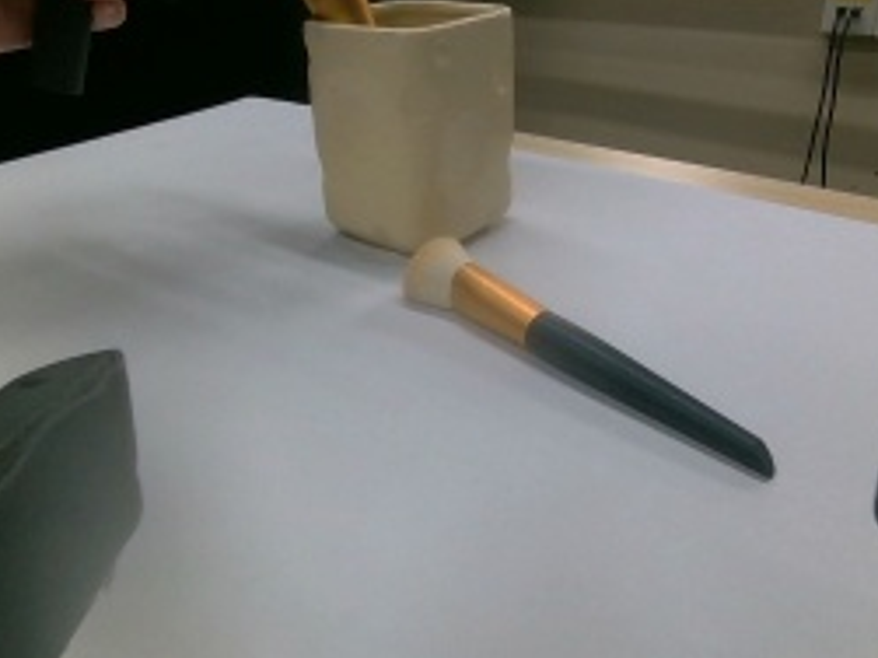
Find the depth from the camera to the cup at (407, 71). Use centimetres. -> I'd estimate 33 centimetres.
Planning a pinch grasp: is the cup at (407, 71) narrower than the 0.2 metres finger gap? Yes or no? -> yes
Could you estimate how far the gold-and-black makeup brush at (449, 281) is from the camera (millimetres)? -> Its depth is about 318 millimetres.
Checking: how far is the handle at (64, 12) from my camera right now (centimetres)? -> Maybe 35 centimetres.
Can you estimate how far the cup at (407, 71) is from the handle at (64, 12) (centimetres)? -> That's roughly 16 centimetres.
